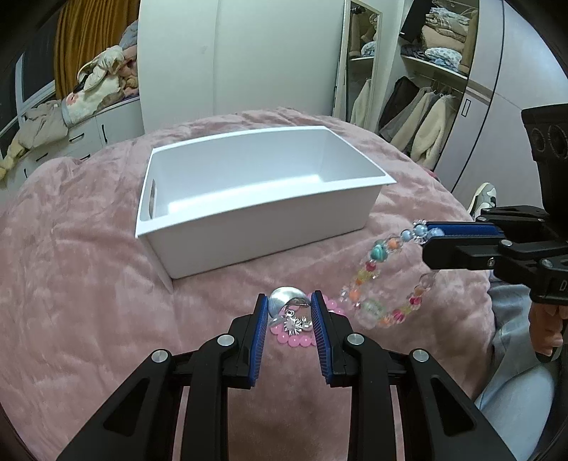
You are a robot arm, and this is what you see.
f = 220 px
- Compute the depth of the point at 316,371 in camera coordinates.
- 0.187 metres
- How far is the white bin located at 249,206 from me, looking through this camera?
- 0.183 metres
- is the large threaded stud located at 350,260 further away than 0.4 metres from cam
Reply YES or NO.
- large threaded stud not visible
- Which is more close to camera, the point at 176,234 or the point at 196,170?
- the point at 176,234
